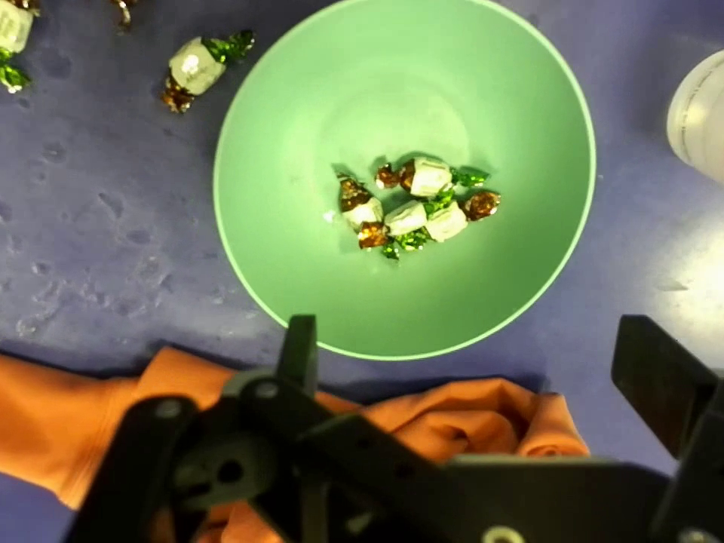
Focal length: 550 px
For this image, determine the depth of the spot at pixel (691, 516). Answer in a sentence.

The spot at pixel (691, 516) sits 73 mm from the camera.

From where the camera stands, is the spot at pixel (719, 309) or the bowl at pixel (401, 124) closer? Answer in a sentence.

Between the spot at pixel (719, 309) and the bowl at pixel (401, 124), the one that comes first in depth is the bowl at pixel (401, 124).

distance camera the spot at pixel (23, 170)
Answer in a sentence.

The spot at pixel (23, 170) has a depth from the camera of 291 mm.

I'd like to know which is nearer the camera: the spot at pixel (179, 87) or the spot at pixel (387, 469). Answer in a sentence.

When the spot at pixel (179, 87) and the spot at pixel (387, 469) are compared by distance to the camera, the closer is the spot at pixel (387, 469).

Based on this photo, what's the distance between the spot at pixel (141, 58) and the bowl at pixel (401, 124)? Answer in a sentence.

The Euclidean distance from the spot at pixel (141, 58) to the bowl at pixel (401, 124) measures 134 mm.

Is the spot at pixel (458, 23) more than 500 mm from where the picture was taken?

no

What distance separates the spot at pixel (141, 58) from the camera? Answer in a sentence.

In camera coordinates, the spot at pixel (141, 58) has a depth of 272 mm.

